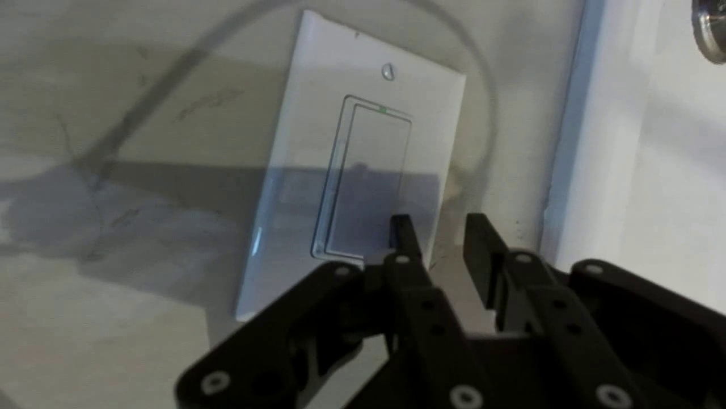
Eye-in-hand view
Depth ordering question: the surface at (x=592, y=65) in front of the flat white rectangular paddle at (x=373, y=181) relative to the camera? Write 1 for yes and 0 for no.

0

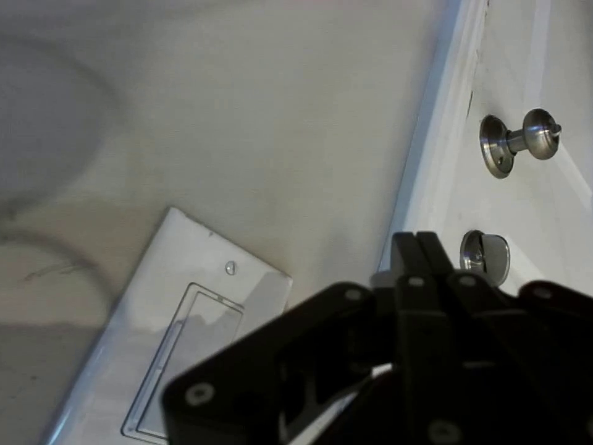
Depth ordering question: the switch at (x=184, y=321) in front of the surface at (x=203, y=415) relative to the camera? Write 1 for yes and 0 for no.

0

